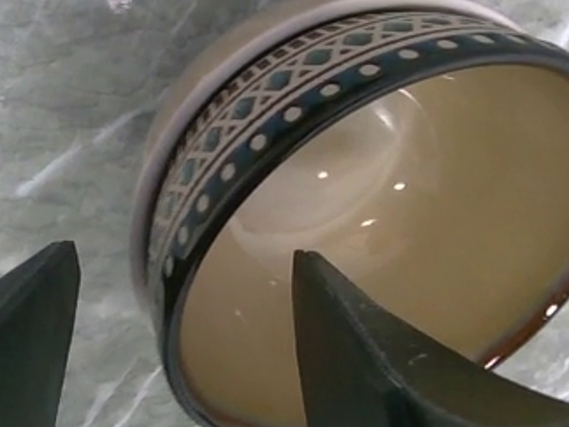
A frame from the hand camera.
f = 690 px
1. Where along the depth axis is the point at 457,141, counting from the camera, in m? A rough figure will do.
It's roughly 0.18 m from the lens.
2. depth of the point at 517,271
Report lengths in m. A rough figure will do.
About 0.18 m.
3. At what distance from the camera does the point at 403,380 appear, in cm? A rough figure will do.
I'd estimate 8 cm.
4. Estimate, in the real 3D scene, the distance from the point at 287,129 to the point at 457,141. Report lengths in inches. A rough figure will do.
Close to 3 in.
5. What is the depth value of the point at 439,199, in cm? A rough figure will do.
Around 19 cm.
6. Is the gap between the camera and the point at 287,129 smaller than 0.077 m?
no
